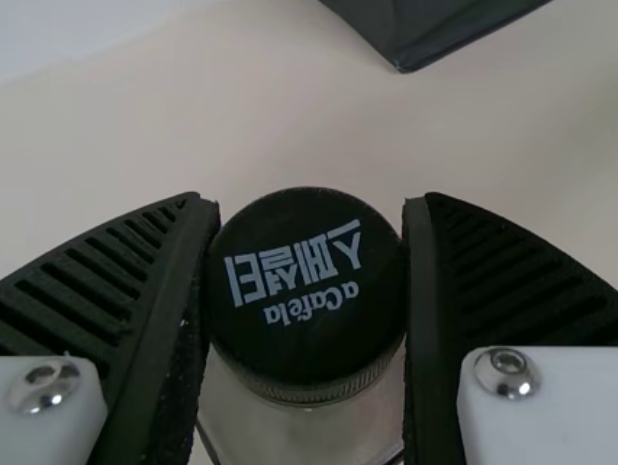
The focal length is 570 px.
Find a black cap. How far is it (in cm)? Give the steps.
Pixel: (308, 265)
Endpoints: (306, 188), (306, 403)
Size in pixels = 403 − 188 = 215 px
Physical size ≈ 4.0 cm
Distance = focal length × physical size / size in pixels = 570 × 4.0 / 215 = 10.6 cm
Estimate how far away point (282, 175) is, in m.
0.34
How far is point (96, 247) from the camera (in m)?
0.10
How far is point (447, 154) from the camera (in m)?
0.35
